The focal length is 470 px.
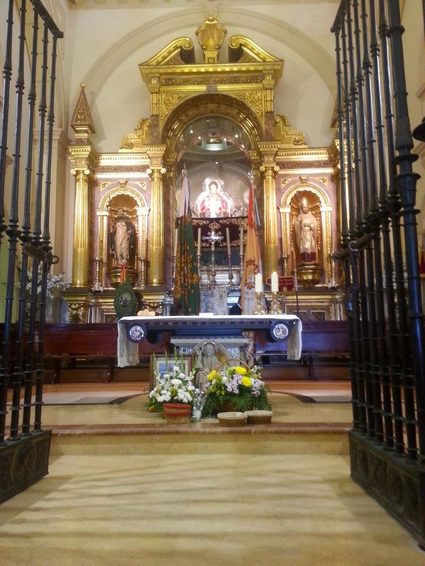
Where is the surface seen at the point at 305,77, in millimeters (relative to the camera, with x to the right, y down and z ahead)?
(2209, -4883, 11094)

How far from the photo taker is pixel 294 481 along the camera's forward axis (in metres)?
2.91

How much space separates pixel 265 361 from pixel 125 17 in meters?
8.95

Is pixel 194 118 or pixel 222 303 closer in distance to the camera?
pixel 222 303

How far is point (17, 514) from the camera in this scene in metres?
2.37

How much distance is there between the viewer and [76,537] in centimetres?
207

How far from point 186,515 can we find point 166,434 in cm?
137

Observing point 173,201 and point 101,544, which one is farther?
point 173,201

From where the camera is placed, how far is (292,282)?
29.2 feet

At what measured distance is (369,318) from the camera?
2.87m

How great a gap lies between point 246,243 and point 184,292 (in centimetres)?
147

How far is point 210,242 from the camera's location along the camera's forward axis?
39.4 feet

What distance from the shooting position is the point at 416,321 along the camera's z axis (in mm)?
2062

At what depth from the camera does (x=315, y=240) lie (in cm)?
1038

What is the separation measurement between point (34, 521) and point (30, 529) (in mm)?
107

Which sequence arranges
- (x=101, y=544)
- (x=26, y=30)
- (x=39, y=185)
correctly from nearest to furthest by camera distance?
1. (x=101, y=544)
2. (x=39, y=185)
3. (x=26, y=30)

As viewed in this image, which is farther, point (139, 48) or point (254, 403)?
point (139, 48)

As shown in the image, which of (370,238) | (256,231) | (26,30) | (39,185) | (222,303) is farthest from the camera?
(26,30)

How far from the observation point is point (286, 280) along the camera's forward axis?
8.79m

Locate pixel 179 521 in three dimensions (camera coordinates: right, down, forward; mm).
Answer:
(-157, 1151, 2248)

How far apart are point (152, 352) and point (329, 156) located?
604cm

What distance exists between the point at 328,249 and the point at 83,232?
17.8 feet

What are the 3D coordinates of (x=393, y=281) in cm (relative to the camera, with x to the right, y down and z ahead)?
(109, -1, 281)
